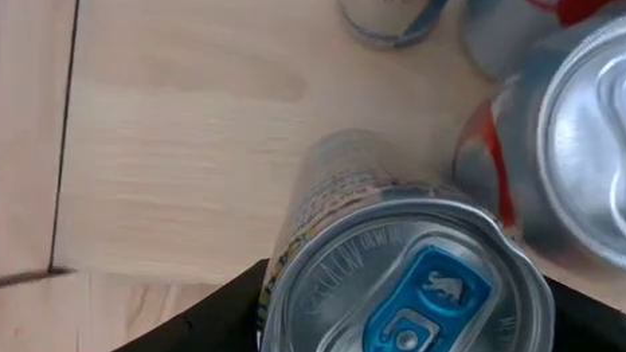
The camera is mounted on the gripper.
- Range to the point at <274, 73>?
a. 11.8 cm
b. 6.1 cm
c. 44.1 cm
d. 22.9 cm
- d
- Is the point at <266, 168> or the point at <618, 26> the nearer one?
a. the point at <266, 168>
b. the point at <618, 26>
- b
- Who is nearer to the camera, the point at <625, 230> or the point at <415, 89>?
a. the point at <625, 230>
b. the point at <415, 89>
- a
